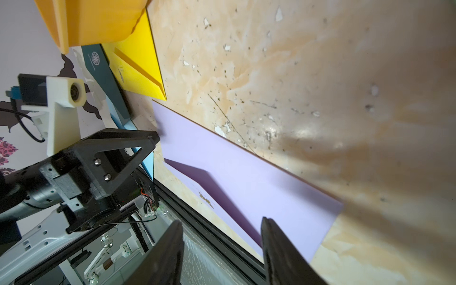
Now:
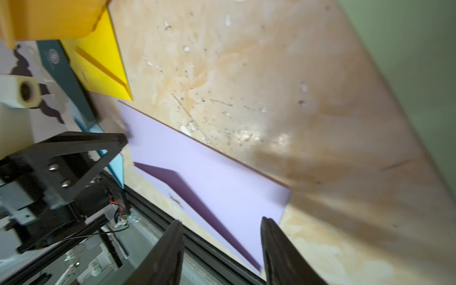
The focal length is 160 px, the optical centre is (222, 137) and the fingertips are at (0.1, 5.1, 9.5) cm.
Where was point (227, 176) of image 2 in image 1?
[264, 180]
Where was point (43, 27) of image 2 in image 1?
[90, 33]
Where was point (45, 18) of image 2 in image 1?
[93, 25]
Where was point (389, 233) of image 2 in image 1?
out of view
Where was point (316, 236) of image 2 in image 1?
[373, 257]
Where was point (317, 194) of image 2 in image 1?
[379, 212]
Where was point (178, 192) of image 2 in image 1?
[208, 191]
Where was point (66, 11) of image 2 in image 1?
[110, 17]
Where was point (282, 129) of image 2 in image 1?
[338, 135]
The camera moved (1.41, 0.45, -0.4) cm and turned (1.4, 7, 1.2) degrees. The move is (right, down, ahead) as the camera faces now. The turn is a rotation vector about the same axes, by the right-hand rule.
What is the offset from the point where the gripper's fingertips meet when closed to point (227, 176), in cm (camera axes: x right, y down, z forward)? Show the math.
In image 1: (264, 180)
Lens distortion: small
Without the rotation = (264, 180) rotated by (-1.4, -7, -1.2) degrees = (245, 182)
Parallax in x = 245 - 227 = 18 px
Pixels from centre = 245 - 222 = 23 px
Depth = (focal length * move right - pixels from centre * move ahead) / parallax = (160 * 1.41 - 23 * (-0.4)) / 18 = (225.6 - (-9.2)) / 18 = 234.8 / 18 = 13.0 cm
Right of the camera ≈ 0.4 cm
Down from the camera ≈ 3.0 cm
From the fingertips = (right, down, depth) - fingertips = (0.4, 3.0, 13.0) - (0.1, 5.1, 9.5) = (0.3, -2.1, 3.5) cm
Is that point where the fingertips would close? no
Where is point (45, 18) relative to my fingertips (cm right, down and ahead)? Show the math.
In image 1: (93, 25)
Lens distortion: small
Without the rotation = (93, 25) rotated by (-1.4, -7, -1.2) degrees = (57, 21)
Parallax in x = 57 - 45 = 12 px
Pixels from centre = 57 - 222 = -165 px
Depth = (focal length * move right - pixels from centre * move ahead) / parallax = (160 * 1.41 - (-165) * (-0.4)) / 12 = (225.6 - 66) / 12 = 159.6 / 12 = 13.3 cm
Right of the camera ≈ -14.9 cm
Down from the camera ≈ -9.2 cm
From the fingertips = (right, down, depth) - fingertips = (-14.9, -9.2, 13.3) - (0.1, 5.1, 9.5) = (-15.0, -14.3, 3.8) cm
Is that point where the fingertips would close? no
